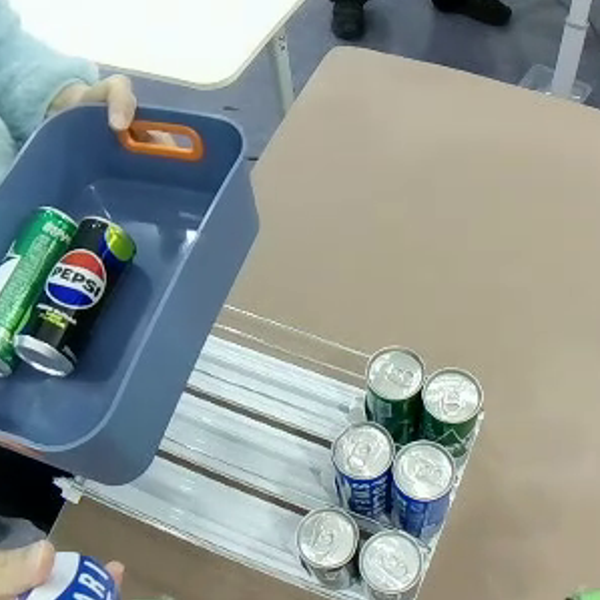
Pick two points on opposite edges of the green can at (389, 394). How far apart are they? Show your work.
True size ≈ 4.6 cm
Opposite edges: (366, 392), (420, 398)
Size in the image = √((420 - 366)² + (398 - 392)²) = 54 px
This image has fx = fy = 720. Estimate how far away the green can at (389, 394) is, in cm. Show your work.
Depth = focal length × true size / size in the image = 720 × 4.6 / 54 = 61.3 cm
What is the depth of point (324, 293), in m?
0.82
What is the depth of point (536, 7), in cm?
247.2
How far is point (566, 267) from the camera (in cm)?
83.7
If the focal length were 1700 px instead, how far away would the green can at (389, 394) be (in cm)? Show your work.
Depth = focal length × true size / size in the image = 1700 × 4.6 / 54 = 144.8 cm
